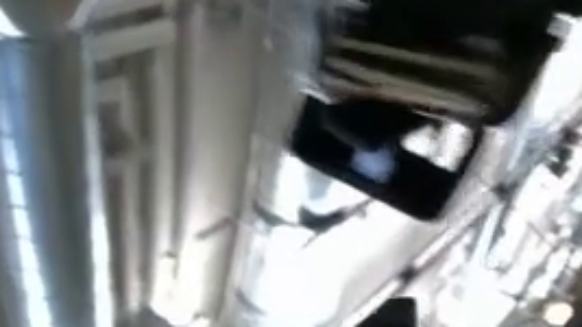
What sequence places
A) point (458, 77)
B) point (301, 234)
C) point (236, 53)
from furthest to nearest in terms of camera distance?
point (301, 234)
point (236, 53)
point (458, 77)

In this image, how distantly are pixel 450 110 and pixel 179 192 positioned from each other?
3413mm

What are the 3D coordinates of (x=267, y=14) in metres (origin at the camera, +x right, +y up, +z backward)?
(-0.086, 0.650, -3.234)

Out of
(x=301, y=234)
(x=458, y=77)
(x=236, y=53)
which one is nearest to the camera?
(x=458, y=77)

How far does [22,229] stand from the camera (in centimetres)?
260.3

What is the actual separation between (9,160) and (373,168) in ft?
7.67

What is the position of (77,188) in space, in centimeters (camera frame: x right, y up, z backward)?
(-67.7, -8.8, -252.3)

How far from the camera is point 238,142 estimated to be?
11.701 ft

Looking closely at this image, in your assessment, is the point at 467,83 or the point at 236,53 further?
the point at 236,53

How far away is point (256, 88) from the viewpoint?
3435mm

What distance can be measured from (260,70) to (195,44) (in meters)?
0.41

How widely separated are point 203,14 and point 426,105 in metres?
2.97

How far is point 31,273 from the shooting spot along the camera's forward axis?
2.76 m

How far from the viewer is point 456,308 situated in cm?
458.5

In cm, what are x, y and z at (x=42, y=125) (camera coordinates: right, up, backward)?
(-70.8, 10.7, -229.6)

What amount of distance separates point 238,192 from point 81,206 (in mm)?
1241

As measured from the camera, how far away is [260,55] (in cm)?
334.2

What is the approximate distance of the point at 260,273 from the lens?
371.4 cm

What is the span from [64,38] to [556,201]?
340.3 cm

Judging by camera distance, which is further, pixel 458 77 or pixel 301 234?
pixel 301 234

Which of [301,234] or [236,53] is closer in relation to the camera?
[236,53]

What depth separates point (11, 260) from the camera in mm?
2750

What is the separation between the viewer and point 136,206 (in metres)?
3.35
